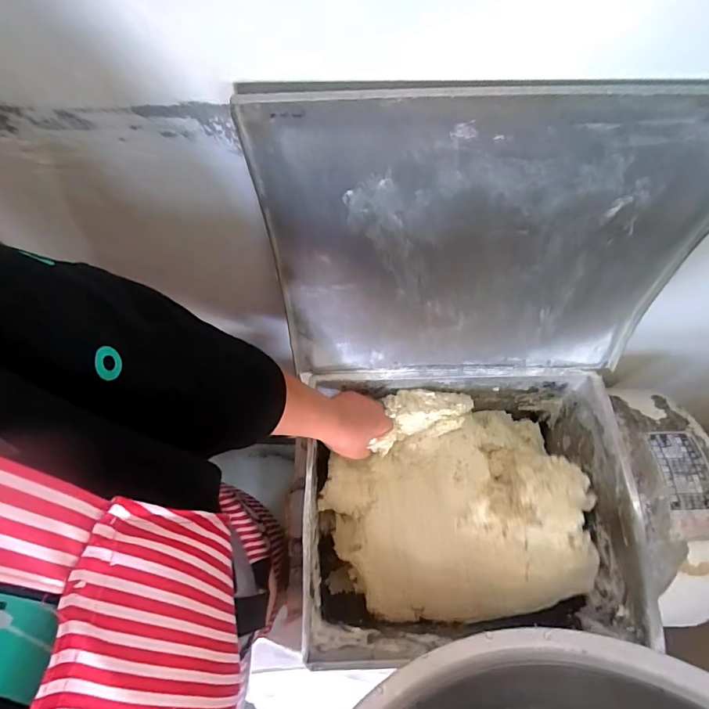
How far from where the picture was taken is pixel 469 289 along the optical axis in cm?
49.0

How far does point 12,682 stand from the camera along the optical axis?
0.167m

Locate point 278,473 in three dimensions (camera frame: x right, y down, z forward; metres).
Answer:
(-0.226, 0.354, 1.312)

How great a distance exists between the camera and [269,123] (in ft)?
0.998

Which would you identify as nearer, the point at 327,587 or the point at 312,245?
the point at 312,245

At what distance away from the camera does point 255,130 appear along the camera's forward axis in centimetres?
31.1

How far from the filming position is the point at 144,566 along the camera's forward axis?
0.202 meters

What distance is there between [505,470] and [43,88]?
0.664 metres

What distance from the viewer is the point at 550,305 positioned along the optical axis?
514 millimetres

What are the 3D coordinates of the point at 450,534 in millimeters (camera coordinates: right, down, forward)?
(122, 228, 562)

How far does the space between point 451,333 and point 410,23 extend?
34.4 cm

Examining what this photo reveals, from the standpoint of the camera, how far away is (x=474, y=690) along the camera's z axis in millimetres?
327

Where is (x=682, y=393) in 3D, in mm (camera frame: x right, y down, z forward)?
(658, 78, 889)

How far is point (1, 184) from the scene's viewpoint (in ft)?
1.221

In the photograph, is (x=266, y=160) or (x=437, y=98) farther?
(x=266, y=160)

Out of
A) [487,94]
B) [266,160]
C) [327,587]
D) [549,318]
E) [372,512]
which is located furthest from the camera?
[327,587]

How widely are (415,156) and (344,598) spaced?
0.670 metres

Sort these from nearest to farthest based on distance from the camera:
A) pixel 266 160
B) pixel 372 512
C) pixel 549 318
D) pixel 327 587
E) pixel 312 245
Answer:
pixel 266 160 → pixel 312 245 → pixel 549 318 → pixel 372 512 → pixel 327 587

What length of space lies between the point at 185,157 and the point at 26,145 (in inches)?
4.68

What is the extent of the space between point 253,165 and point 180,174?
2.73 inches

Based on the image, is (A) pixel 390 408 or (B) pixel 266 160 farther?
(A) pixel 390 408

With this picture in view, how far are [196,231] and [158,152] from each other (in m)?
0.094

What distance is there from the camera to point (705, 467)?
1.990 feet
